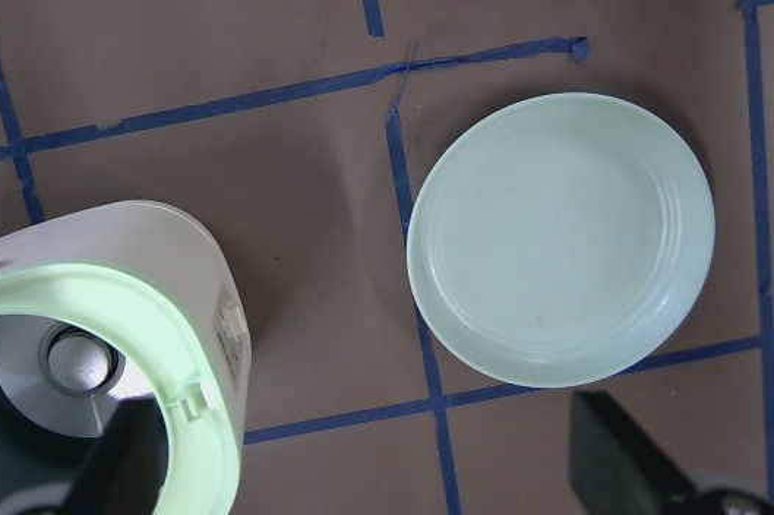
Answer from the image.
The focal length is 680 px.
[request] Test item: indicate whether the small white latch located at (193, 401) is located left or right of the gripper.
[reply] left
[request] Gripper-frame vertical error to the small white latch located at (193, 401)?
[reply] down 2.3 inches
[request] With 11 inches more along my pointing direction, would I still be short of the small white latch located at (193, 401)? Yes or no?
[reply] no
